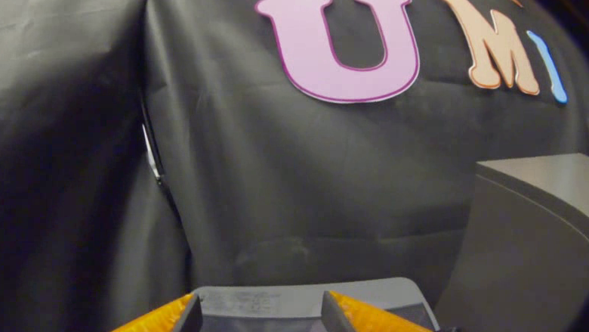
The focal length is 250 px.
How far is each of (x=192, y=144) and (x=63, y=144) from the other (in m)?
0.19

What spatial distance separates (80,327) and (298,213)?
1.271 ft

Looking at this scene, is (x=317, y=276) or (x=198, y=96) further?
(x=317, y=276)

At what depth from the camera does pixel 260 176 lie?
13.19 inches

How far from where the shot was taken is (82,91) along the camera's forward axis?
0.22 meters

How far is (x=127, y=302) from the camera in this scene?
0.26 m

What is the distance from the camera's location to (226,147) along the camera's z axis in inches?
12.84

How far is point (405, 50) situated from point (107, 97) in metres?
0.41

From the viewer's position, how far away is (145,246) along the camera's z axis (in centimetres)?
30.8

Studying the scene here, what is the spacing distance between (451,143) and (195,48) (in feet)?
1.27

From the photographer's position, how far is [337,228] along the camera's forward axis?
1.134 feet

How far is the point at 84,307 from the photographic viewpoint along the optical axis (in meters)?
0.19

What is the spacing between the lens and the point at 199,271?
13.56 inches

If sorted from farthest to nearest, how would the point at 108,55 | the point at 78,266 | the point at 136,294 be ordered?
the point at 136,294, the point at 108,55, the point at 78,266

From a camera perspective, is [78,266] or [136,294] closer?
[78,266]

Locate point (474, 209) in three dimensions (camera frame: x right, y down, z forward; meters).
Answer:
(0.308, 0.068, 0.330)

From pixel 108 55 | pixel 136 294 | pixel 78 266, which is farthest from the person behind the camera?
pixel 136 294

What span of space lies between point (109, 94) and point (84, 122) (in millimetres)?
59

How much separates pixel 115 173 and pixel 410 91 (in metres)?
0.43

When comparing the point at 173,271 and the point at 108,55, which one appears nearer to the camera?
the point at 108,55

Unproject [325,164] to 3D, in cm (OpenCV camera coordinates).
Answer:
(4.2, -0.3, 33.1)

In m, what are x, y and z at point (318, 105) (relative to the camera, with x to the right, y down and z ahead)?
(0.032, -0.090, 0.313)

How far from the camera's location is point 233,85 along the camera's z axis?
0.31 metres
